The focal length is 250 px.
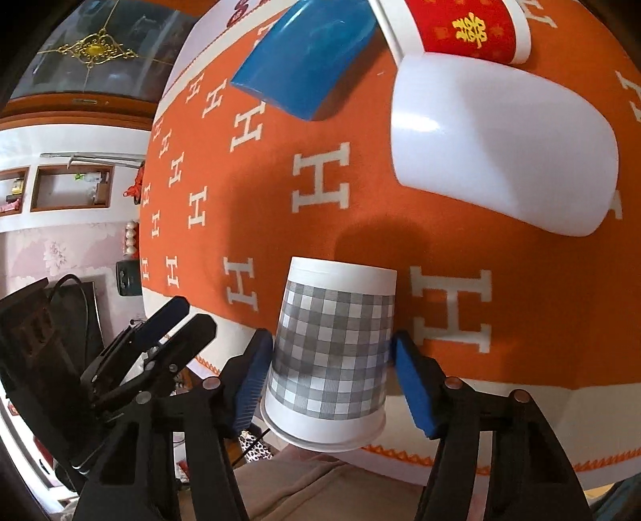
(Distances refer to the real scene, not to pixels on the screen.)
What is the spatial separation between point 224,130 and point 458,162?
0.25 meters

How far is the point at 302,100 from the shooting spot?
126 millimetres

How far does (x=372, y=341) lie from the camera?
0.10 m

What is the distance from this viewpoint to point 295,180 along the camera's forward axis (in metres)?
0.17

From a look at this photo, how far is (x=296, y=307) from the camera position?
107mm

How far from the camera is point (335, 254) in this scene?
0.16 m

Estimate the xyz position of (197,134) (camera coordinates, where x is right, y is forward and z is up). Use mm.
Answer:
(-180, 256, 190)

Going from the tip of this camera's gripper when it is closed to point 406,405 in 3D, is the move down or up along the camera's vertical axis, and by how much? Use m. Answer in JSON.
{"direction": "down", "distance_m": 0.050}

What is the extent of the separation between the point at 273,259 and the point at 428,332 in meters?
0.13

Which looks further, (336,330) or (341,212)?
(341,212)

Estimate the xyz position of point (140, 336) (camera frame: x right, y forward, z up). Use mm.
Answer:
(-154, 150, -49)

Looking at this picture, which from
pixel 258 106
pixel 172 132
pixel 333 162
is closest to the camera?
pixel 333 162

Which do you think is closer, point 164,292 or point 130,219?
point 164,292

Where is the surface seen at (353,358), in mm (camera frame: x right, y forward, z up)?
(9, 100, -35)

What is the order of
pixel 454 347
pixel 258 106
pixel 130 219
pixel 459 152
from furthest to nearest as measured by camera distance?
pixel 130 219 > pixel 258 106 > pixel 454 347 > pixel 459 152

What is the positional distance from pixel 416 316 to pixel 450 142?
9.7 centimetres

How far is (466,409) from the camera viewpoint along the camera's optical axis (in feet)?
0.20

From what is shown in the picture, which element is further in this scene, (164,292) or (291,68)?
(164,292)

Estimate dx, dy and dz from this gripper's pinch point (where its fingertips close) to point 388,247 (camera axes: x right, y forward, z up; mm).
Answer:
(32, 12, 53)

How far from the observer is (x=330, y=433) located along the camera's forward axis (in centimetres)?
9.5

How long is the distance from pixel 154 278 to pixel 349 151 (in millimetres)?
413

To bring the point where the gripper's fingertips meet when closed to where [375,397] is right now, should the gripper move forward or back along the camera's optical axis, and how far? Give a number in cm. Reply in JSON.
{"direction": "back", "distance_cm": 2.3}

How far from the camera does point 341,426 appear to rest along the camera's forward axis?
0.10m

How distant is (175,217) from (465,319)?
1.184ft

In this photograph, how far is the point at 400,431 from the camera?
0.476 ft

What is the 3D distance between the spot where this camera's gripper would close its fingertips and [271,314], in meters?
0.09

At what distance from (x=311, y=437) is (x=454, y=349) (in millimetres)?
90
